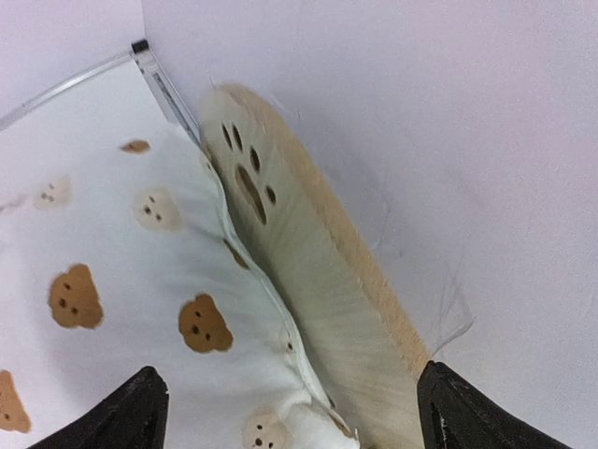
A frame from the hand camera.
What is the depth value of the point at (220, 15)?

From the lens, the point at (220, 15) is about 25.0 centimeters away.

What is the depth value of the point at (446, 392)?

From the lens, the point at (446, 392) is about 7.4 centimeters away.

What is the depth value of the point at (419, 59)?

From the lens, the point at (419, 59) is about 12.8 centimeters away.

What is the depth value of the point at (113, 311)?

From the lens, the point at (113, 311) is about 30.6 centimeters away.

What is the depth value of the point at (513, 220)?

From the lens, the point at (513, 220) is about 12.4 centimeters away.

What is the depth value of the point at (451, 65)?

From the lens, the point at (451, 65) is about 11.5 centimeters away.

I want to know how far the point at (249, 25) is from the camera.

Seen from the camera, the point at (249, 25) lies at a depth of 22.4 centimeters.

